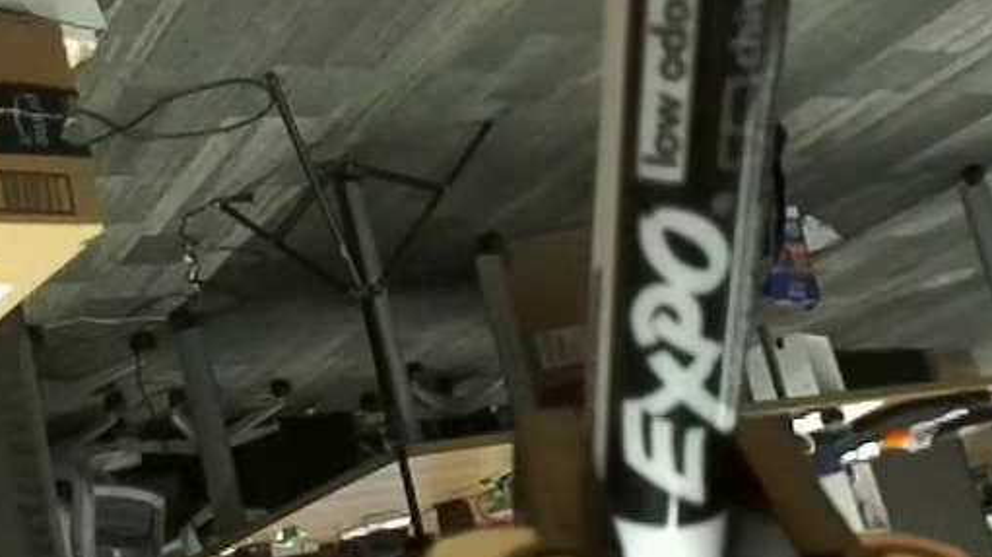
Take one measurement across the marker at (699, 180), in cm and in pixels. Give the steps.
Real size ≈ 1.6 cm
Edge pixels: (598, 173), (762, 185)
Size in the image = √((762 - 598)² + (185 - 173)²) = 164 px
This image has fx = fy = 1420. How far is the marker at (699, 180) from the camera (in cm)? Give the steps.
Depth = focal length × real size / size in the image = 1420 × 1.6 / 164 = 13.9 cm
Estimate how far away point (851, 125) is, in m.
3.492
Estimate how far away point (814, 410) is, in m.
3.288
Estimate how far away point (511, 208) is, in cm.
337.0
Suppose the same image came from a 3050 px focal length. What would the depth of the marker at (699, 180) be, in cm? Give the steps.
Depth = focal length × real size / size in the image = 3050 × 1.6 / 164 = 29.8 cm
